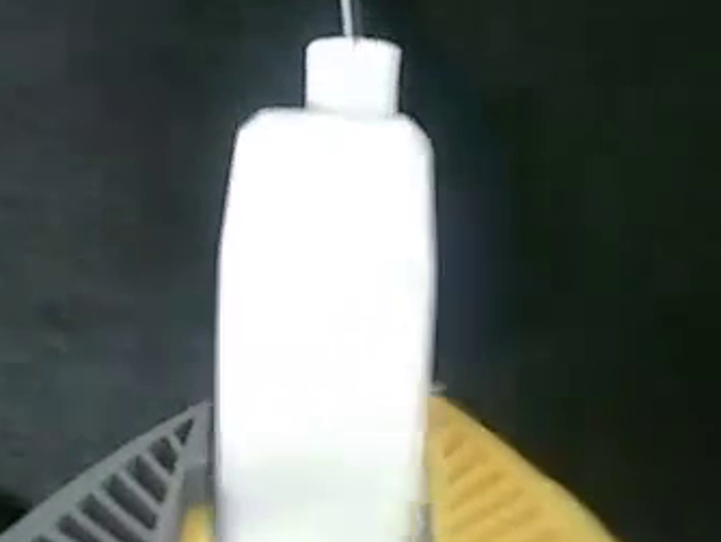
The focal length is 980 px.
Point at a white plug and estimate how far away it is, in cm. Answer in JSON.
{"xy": [324, 266], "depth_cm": 10.6}
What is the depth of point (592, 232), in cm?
12.0
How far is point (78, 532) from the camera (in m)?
0.102
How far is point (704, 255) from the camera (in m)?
0.121
